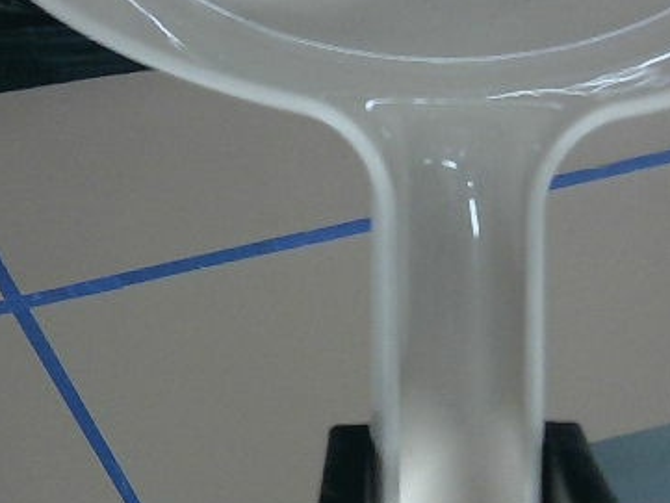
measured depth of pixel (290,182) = 472 millimeters
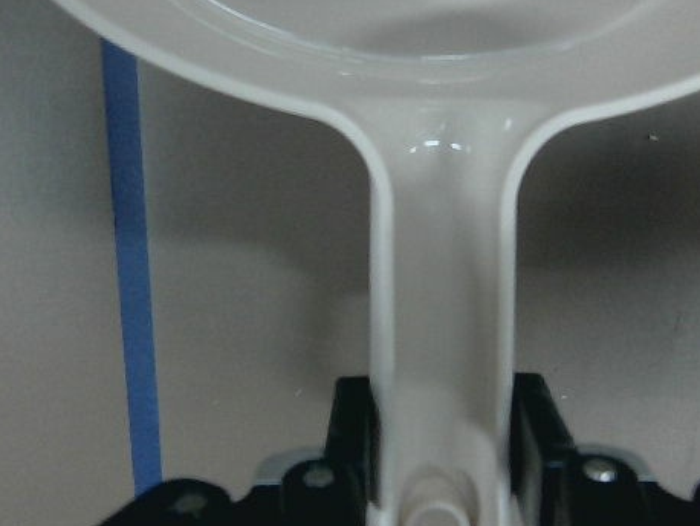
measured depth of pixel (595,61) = 189 millimeters
